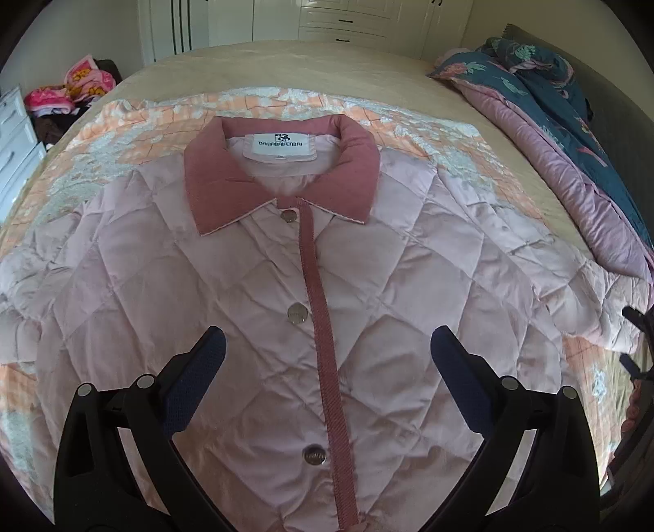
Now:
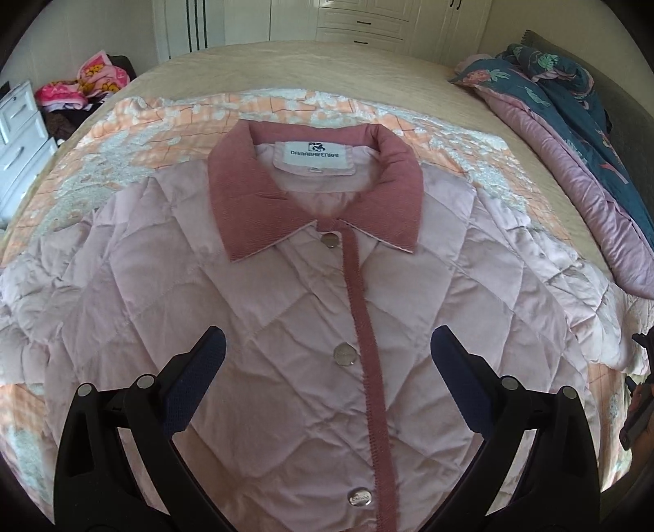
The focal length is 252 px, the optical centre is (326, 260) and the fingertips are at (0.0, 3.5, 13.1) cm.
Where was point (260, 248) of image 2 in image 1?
[225, 223]
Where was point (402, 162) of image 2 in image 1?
[359, 145]
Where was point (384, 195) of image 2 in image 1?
[340, 175]
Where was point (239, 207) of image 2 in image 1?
[210, 190]
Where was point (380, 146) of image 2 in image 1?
[341, 133]
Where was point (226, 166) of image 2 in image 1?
[200, 157]
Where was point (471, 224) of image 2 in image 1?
[428, 200]
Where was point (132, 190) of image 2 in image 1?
[118, 183]
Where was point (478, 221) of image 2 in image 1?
[436, 196]
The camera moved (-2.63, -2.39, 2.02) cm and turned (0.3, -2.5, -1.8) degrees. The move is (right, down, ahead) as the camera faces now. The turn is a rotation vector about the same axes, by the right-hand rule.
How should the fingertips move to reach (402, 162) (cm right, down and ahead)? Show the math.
Same point in image 1: (359, 145)
Lens distortion: too large to triangulate
Depth by eye: about 24.7 cm
Right of the camera: about 8.0 cm
Down from the camera: about -10.5 cm
From the fingertips = (right, down, depth) - fingertips = (8.0, -10.5, 24.7) - (0.0, 3.5, 13.1) = (8.0, -14.0, 11.6) cm
Would the fingertips close on that exact spot? no
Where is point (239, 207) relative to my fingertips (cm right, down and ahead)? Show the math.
Same point in image 1: (210, 190)
Lens distortion: too large to triangulate
Depth by eye: about 20.1 cm
Right of the camera: about -7.4 cm
Down from the camera: about -4.5 cm
From the fingertips = (right, down, depth) - fingertips = (-7.4, -4.5, 20.1) - (0.0, 3.5, 13.1) = (-7.4, -8.0, 7.0) cm
Would the fingertips close on that exact spot? no
